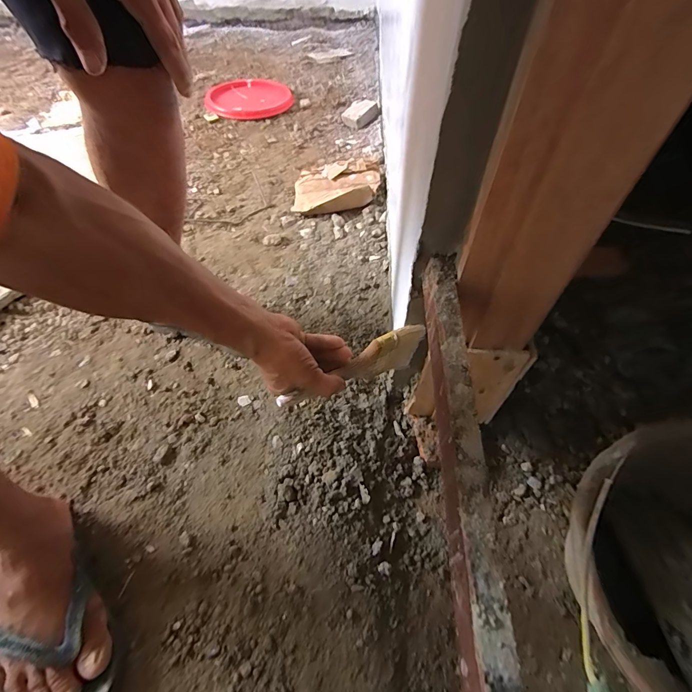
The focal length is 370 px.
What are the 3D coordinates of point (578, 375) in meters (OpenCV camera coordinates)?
(0.413, 0.052, 0.652)

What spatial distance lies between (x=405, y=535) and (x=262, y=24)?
2.250m

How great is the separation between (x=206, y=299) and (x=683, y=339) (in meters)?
0.795

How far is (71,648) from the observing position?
0.399m

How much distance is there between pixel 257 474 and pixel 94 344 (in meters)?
0.421

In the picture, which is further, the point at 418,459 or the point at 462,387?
the point at 418,459

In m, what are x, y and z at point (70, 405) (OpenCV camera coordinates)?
(-0.473, 0.102, 0.628)

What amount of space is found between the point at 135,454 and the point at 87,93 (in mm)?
478

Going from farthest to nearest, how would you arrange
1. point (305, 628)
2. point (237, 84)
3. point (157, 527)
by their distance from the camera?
point (237, 84) → point (157, 527) → point (305, 628)

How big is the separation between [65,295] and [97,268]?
0.029 meters

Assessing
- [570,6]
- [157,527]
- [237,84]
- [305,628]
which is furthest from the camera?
[237,84]

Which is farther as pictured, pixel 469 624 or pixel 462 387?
pixel 462 387

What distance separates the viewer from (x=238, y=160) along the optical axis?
110.2 cm

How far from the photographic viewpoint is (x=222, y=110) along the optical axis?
1249 millimetres

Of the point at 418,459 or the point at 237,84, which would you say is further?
the point at 237,84

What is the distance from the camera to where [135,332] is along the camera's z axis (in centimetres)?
71.4

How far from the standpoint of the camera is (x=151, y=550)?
50.2 cm

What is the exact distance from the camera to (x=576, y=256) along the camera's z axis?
12.21 inches

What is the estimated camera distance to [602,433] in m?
0.592

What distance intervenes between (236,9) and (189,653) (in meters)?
2.317

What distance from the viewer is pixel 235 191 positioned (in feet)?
3.314

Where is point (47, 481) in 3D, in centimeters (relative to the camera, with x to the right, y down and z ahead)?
(-45.9, 20.8, 56.4)

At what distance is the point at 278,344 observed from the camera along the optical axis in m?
0.401
